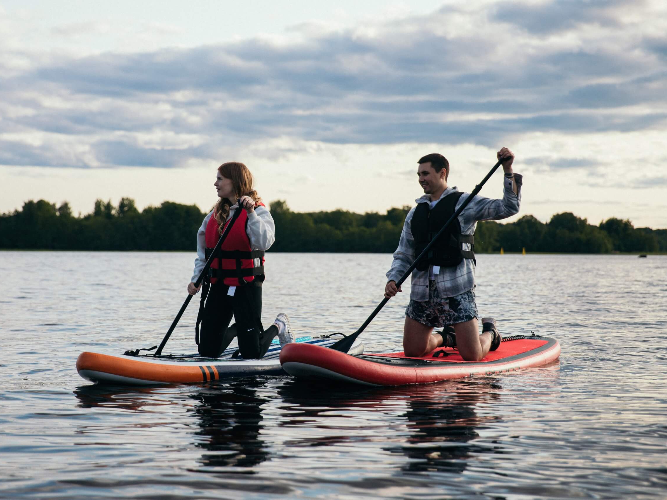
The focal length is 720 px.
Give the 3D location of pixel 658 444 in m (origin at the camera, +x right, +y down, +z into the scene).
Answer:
(2.14, 1.28, 4.77)

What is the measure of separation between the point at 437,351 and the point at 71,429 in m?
3.93

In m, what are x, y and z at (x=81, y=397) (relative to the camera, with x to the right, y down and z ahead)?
(-2.25, 1.32, 6.49)

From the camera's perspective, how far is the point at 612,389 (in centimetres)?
699

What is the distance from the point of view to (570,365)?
874cm

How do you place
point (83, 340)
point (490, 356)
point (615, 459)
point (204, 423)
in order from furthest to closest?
point (83, 340) > point (490, 356) > point (204, 423) > point (615, 459)

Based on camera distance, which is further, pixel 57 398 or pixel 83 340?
pixel 83 340

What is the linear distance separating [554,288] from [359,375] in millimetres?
24615

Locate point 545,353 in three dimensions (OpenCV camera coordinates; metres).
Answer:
(2.55, 1.25, 8.70)

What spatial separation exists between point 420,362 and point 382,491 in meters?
3.65

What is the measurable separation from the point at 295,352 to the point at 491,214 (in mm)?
2177

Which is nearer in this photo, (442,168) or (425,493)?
(425,493)

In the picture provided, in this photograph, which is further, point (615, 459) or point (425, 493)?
point (615, 459)

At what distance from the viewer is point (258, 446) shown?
4708 mm

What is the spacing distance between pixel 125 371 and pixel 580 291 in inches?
926

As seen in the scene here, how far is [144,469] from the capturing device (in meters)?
4.11

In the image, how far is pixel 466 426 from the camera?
5327mm

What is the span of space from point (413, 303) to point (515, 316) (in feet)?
32.8

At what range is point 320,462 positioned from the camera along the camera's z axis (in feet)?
14.1

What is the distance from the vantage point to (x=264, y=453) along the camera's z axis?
4.51m

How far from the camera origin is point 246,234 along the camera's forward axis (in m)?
6.95

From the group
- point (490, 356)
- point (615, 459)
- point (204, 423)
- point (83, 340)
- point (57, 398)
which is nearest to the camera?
point (615, 459)

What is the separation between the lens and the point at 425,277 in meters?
6.99
